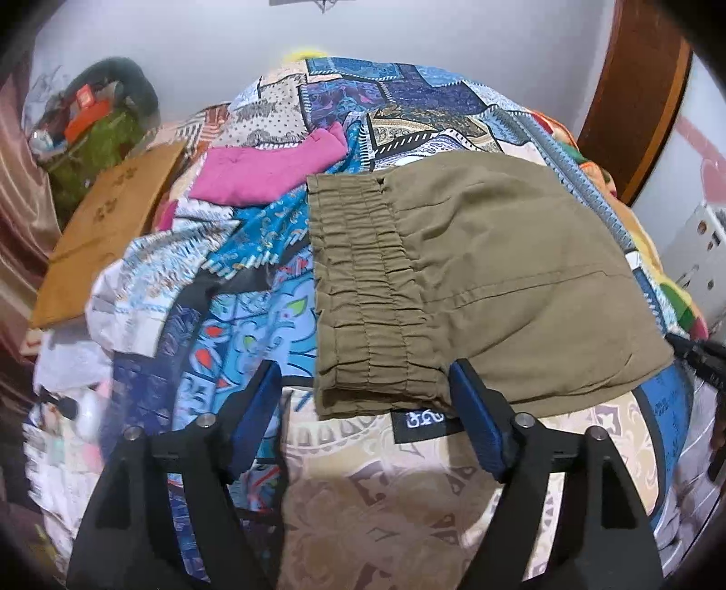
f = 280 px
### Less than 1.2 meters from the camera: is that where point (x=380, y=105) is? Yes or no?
yes

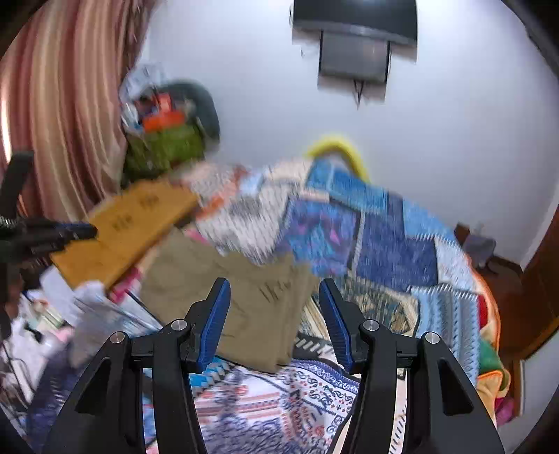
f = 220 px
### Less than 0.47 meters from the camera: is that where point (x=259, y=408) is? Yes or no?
yes

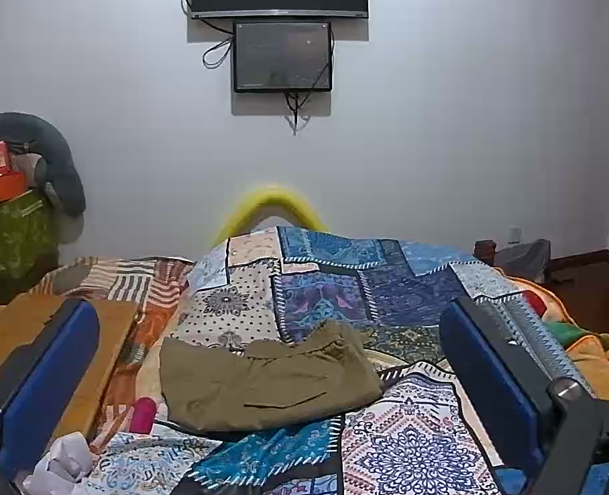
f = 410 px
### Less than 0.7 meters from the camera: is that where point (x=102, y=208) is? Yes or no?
no

